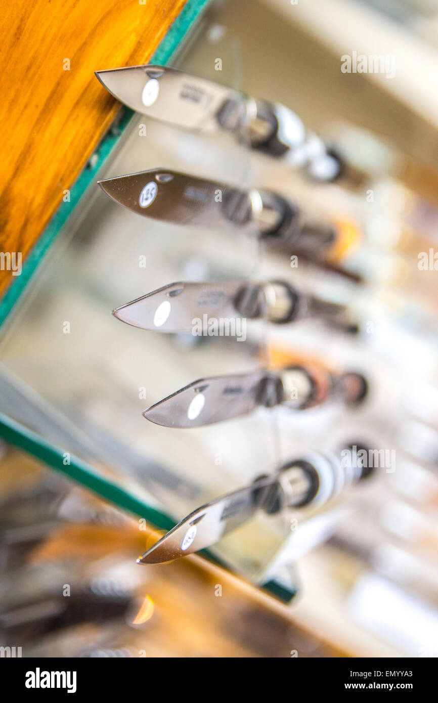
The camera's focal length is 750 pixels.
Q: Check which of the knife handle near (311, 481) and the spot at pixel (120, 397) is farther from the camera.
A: spot at pixel (120, 397)
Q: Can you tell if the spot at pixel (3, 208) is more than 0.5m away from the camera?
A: No.
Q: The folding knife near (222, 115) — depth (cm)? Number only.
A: 38.6
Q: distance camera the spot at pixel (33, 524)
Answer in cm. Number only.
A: 58.1
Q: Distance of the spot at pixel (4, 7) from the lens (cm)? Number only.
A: 30.2
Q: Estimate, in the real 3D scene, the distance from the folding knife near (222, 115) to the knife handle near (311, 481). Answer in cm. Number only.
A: 20.8
